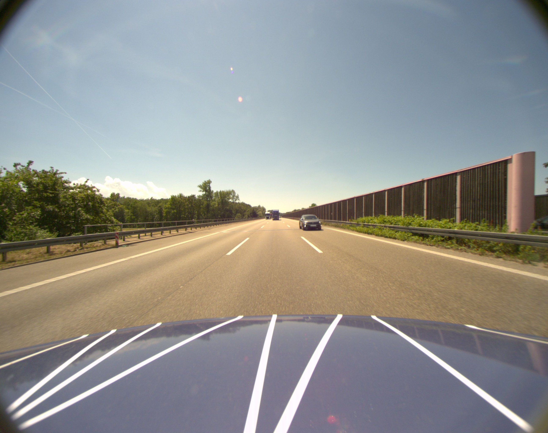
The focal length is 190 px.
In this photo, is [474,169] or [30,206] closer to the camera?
[474,169]

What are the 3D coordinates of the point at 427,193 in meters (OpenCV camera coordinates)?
(8.78, -1.43, 11.10)

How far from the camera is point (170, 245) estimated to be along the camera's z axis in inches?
446

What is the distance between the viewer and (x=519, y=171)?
267 inches

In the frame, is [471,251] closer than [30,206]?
Yes

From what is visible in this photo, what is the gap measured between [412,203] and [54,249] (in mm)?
19613

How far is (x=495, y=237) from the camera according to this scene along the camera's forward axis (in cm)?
626

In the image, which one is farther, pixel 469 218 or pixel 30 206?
pixel 30 206

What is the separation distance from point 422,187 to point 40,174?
87.0ft

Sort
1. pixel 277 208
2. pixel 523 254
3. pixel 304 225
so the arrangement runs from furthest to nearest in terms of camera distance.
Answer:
pixel 277 208, pixel 304 225, pixel 523 254

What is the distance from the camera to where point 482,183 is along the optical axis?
8.12m

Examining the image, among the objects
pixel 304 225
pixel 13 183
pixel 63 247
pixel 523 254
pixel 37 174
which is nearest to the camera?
pixel 523 254

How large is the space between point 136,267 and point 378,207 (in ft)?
55.6

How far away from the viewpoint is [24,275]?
6006 mm

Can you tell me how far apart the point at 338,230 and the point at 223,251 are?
12892mm

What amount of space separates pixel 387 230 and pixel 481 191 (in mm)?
4676

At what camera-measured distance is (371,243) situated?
404 inches

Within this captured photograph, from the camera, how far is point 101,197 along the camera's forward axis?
48.3ft

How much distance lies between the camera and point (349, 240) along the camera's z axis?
11.7 m

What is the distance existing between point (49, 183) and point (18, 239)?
507cm

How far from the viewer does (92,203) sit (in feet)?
46.7

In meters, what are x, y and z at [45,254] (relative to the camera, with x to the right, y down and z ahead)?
(-9.73, 1.54, 8.15)

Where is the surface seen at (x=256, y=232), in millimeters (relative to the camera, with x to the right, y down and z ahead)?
(-1934, 1362, 19737)
